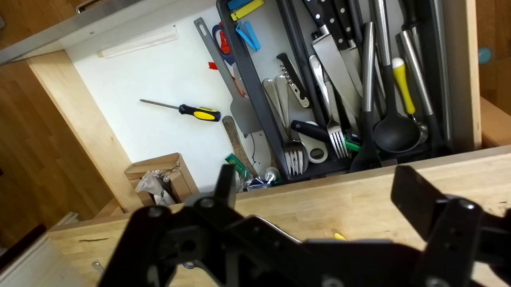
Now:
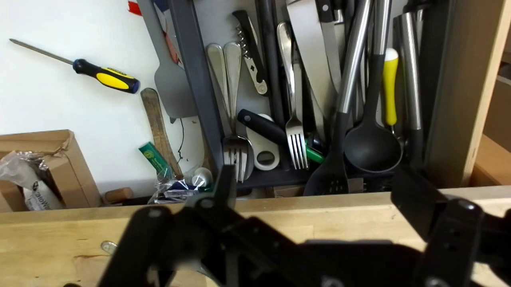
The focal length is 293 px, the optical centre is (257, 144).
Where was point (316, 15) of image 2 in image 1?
[335, 46]
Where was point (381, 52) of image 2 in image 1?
[388, 63]
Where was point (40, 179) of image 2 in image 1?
[163, 189]
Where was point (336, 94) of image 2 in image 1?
[361, 98]
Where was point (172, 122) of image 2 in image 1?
[245, 137]
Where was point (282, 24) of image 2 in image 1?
[312, 56]
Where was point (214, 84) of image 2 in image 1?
[271, 106]
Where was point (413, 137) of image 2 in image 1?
[429, 120]
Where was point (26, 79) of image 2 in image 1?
[150, 123]
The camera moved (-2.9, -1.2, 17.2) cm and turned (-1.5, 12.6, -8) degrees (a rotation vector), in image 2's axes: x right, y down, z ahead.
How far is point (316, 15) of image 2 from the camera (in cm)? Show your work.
Match in image 1: (335, 46)
Lens distortion: small
With the camera's turn undone = (335, 46) rotated by (1.5, -12.6, 8) degrees = (282, 48)
Disparity in x = 282 − 316 = -34 px
Pixels from centre = 282 − 257 = 25 px
Depth = (focal length × move right − pixels from centre × move ahead) / disparity = (293 × (-2.9) − 25 × 17.2) / (-34) = (-849.7 − 430) / (-34) = -1279.7 / (-34) = 37.6 cm
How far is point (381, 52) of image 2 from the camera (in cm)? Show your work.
Match in image 1: (388, 63)
Lens distortion: small
With the camera's turn undone = (388, 63) rotated by (1.5, -12.6, 8) degrees = (327, 74)
Disparity in x = 327 − 381 = -54 px
Pixels from centre = 327 − 257 = 70 px
Depth = (focal length × move right − pixels from centre × move ahead) / disparity = (293 × (-2.9) − 70 × 17.2) / (-54) = (-849.7 − 1204) / (-54) = -2053.7 / (-54) = 38.0 cm
